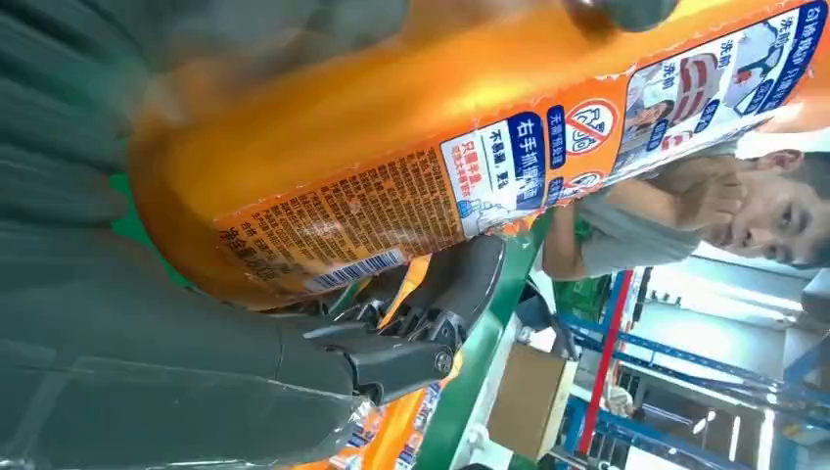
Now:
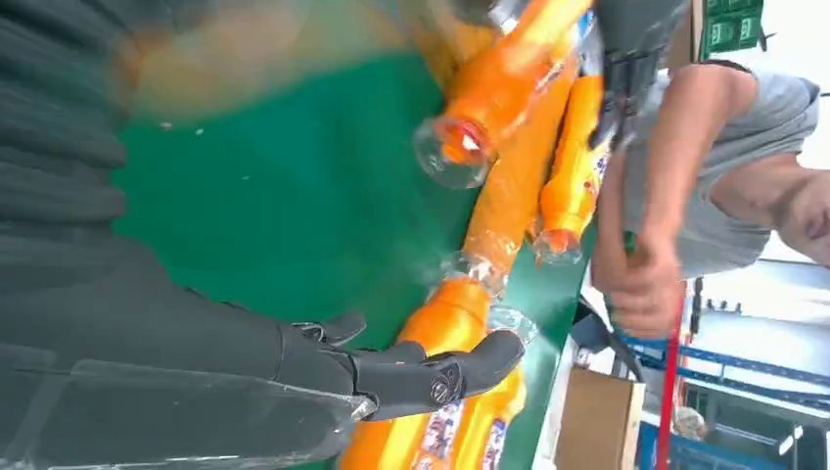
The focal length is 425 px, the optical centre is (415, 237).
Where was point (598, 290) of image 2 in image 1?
[547, 274]
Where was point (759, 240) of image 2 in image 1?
[693, 242]
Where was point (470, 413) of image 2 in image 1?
hidden
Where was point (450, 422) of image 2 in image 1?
hidden
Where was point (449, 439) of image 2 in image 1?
hidden
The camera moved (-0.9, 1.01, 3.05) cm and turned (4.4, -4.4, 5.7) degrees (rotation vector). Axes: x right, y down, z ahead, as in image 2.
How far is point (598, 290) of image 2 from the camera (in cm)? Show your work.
Match in image 1: (547, 274)
Lens distortion: small
Corrected for the turn = (547, 274) rotated by (-4.4, 4.4, -5.7) degrees = (590, 293)
Disparity in x = 590 - 598 = -8 px, too small to triangulate
Depth ≈ 104.7 cm
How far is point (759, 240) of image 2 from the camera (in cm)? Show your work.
Match in image 1: (693, 242)
Lens distortion: small
Corrected for the turn = (693, 242) rotated by (-4.4, 4.4, -5.7) degrees = (743, 245)
Disparity in x = 743 - 759 = -16 px
Pixels from centre = 743 - 415 = 328 px
Depth = (focal length × move right - pixels from centre × move ahead) / disparity = (425 × (-0.9) - 328 × 3.05) / (-16) = (-382.5 - 1000.4) / (-16) = -1382.9 / (-16) = 86.4 cm
